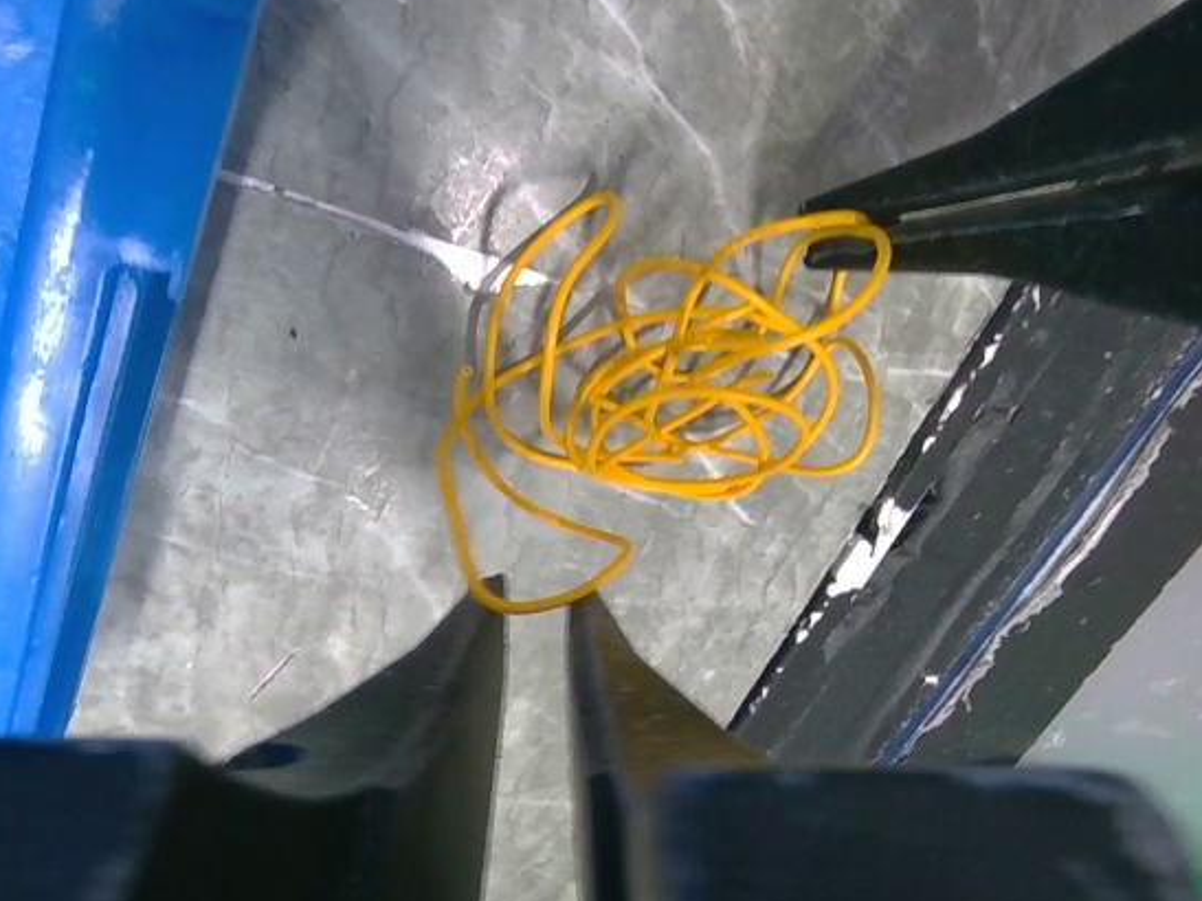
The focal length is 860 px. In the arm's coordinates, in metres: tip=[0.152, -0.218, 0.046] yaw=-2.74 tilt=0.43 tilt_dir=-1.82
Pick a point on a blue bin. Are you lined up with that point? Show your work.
Blue bin: at (91, 293)
Going straight down, the gripper lands at: (493, 488)
Gap right in the picture ≈ -0.051 m
Gap up in the picture ≈ 0.064 m
Picture right, in the arm's axes = (cos(yaw), sin(yaw)) = (cos(-2.74), sin(-2.74)) = (-0.920, -0.391)
Picture up, in the arm's axes = (-sin(yaw), cos(yaw)) = (0.391, -0.920)
Move = gap right * picture right + gap up * picture up = -0.051 * (-0.920, -0.391) + 0.064 * (0.391, -0.920) = (0.072, -0.039) m
Target = tip + move = (0.152, -0.218) + (0.072, -0.039) = (0.224, -0.257) m
Distance to move = sqrt(0.072^2 + (-0.039)^2) = 0.082 m
Lined up (within 0.02 m)? 0.082 >= 0.02, so no
